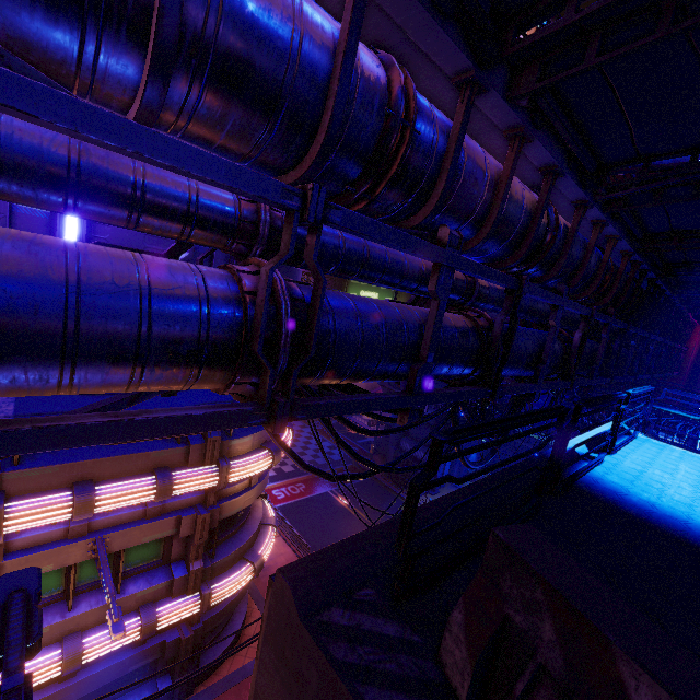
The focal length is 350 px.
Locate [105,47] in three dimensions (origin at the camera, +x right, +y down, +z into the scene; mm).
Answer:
(-1784, -2207, 2555)

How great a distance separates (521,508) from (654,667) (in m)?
2.72

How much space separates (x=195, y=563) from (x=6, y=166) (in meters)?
12.6

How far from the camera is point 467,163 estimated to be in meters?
5.13

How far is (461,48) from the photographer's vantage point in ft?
13.3

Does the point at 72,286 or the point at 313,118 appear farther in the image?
the point at 313,118

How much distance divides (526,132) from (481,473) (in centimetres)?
531

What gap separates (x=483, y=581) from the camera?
2.00 meters

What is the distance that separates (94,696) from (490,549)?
1665 centimetres

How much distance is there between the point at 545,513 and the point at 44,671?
13.1 m

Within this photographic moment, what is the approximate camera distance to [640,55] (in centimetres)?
432

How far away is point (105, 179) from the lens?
3135mm

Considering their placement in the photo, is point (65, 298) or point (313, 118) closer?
point (65, 298)

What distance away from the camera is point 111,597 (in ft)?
26.3

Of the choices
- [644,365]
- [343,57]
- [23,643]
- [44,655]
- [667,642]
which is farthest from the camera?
[644,365]

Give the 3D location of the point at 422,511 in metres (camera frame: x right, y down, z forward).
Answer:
(0.71, 1.57, 3.41)

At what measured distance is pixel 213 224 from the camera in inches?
151

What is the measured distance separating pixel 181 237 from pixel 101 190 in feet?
2.67

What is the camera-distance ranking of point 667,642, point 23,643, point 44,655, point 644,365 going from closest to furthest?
point 667,642 → point 23,643 → point 44,655 → point 644,365

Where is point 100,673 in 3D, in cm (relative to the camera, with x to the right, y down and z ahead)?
(-761, 985, 1066)

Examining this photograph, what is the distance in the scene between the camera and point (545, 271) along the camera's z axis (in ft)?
27.9

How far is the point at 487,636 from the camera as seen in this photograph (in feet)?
6.05

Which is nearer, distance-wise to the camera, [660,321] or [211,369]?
[211,369]
